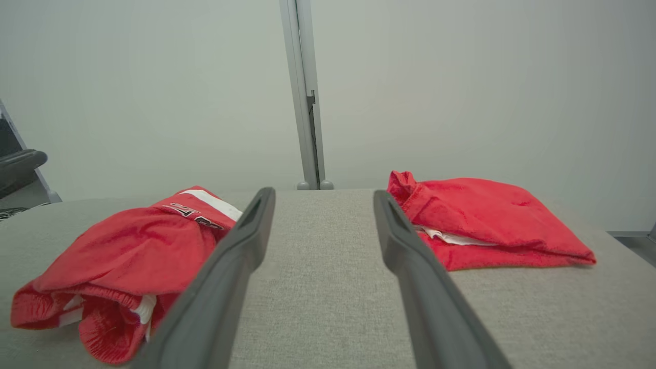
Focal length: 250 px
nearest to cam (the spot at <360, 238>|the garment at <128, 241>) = the garment at <128, 241>
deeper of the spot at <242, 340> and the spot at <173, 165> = the spot at <173, 165>
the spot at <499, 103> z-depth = 58 cm
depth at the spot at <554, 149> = 61 cm
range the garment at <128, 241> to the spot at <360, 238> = 22 cm
